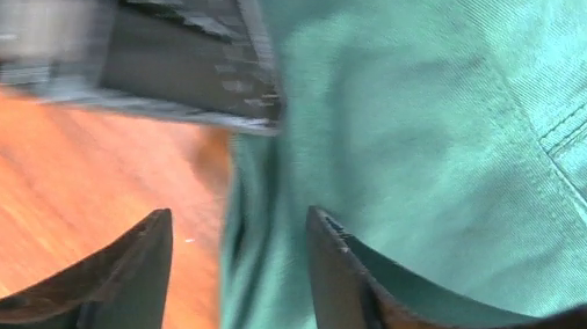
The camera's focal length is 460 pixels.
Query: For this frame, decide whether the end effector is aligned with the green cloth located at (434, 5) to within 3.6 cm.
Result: No.
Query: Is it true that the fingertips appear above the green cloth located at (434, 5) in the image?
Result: No.
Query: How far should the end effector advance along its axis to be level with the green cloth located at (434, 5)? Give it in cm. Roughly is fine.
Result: 4 cm.
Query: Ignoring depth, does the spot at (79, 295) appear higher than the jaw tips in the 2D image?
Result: No.
